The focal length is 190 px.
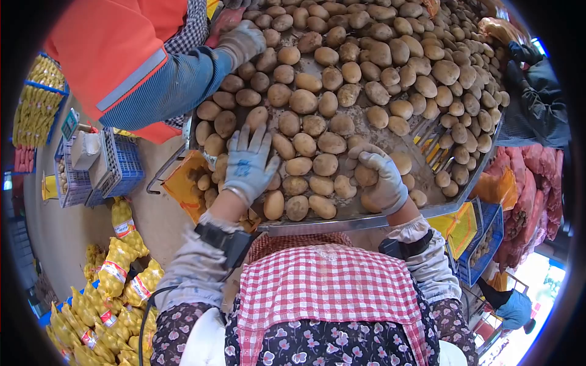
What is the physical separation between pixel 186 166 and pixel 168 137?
0.467ft

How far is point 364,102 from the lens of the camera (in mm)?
402

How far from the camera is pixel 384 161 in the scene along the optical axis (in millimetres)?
262

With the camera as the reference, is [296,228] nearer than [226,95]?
No

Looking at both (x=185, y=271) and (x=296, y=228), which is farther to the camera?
(x=296, y=228)

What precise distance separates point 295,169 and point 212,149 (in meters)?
0.197

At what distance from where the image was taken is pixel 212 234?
0.955ft

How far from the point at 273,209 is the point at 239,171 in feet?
0.391

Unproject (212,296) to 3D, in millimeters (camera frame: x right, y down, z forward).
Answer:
(-122, 171, 242)

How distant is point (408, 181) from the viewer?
400mm

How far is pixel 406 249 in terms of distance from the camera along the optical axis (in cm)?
26.7

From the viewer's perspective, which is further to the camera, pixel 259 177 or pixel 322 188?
pixel 322 188

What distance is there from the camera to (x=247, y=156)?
36.3 cm

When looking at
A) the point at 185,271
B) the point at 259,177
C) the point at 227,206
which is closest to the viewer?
the point at 185,271

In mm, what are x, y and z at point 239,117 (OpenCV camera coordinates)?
(-125, -174, 430)

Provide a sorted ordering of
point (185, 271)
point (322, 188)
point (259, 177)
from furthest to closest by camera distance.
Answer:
1. point (322, 188)
2. point (259, 177)
3. point (185, 271)

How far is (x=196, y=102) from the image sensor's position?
23.6 centimetres

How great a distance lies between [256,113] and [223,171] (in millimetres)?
147

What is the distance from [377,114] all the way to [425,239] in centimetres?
28.8

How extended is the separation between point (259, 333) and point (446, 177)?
1.787 feet

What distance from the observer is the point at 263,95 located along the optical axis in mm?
410

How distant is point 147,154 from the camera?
3.877 ft

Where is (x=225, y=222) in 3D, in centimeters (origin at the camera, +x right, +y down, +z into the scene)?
(-11.2, 6.0, 30.8)
